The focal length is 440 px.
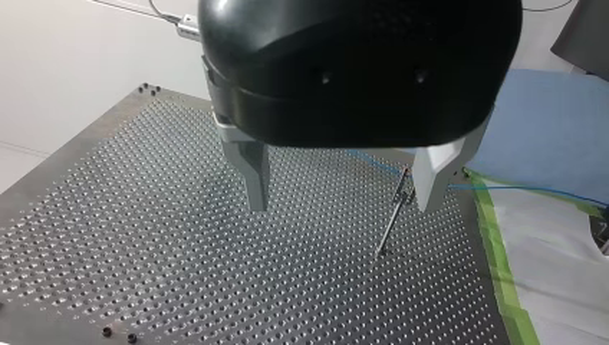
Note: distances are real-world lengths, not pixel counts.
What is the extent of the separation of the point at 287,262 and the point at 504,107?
3.149ft

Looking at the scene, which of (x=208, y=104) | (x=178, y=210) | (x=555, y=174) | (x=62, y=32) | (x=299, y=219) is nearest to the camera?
(x=178, y=210)

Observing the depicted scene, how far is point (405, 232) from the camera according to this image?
80.7cm

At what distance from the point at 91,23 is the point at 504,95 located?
133.0cm

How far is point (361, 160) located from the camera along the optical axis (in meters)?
0.994

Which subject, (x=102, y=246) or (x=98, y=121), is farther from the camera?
(x=98, y=121)

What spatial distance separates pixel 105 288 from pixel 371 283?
37.6 centimetres

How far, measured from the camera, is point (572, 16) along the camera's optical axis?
1.404 metres

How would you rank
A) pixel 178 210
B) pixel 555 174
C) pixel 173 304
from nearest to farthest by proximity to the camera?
1. pixel 173 304
2. pixel 178 210
3. pixel 555 174

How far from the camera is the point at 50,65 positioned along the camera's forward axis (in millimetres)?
1513

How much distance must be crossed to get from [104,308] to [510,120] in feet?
3.865

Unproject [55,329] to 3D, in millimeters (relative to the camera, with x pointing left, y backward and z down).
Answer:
(290, -499, 164)

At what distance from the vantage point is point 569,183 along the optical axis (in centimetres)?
115.9

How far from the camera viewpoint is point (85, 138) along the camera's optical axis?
2.664 ft

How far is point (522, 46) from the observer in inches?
58.98

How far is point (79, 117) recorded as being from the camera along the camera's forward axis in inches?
63.94

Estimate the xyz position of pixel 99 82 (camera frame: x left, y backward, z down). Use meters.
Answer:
(0.734, -1.534, -0.362)

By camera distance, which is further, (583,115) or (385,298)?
(583,115)

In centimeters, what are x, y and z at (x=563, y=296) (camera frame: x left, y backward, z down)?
(-44.4, -76.5, 19.3)

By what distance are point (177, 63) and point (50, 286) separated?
3.523 ft

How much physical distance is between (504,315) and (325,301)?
0.292 metres

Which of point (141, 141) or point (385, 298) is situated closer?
point (385, 298)

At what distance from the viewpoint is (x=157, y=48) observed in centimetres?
144.7
